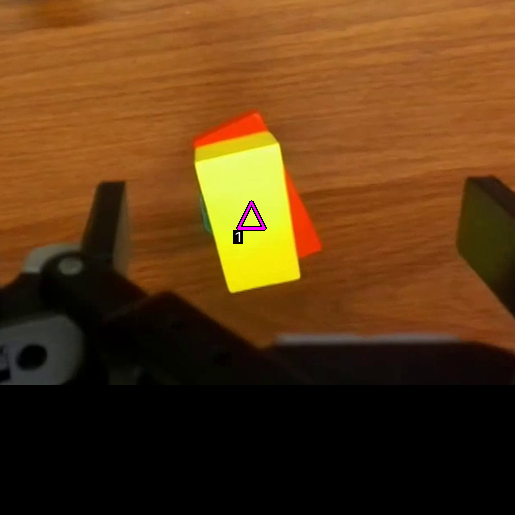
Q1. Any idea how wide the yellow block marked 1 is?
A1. 31 millimetres.

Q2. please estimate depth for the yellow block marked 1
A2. 239 millimetres.

